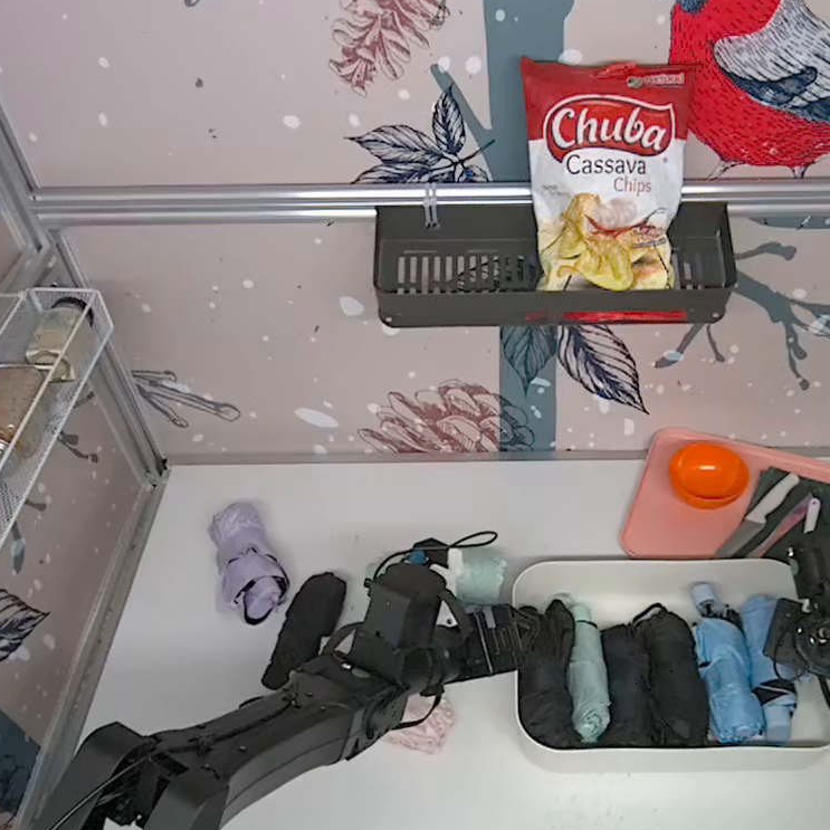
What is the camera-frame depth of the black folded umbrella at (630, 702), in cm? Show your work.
Opposite edges: (630, 660), (630, 744)
Real size ~ 9.6 cm
Apparent size = 744 - 660 = 84 px
Focal length ~ 810 px
Depth = focal length * real size / apparent size = 810 * 9.6 / 84 = 92.6 cm
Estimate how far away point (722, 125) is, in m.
0.922
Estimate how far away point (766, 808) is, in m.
0.893
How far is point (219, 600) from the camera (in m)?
1.061
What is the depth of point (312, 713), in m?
0.601
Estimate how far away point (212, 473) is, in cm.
124.1
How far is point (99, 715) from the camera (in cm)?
97.7
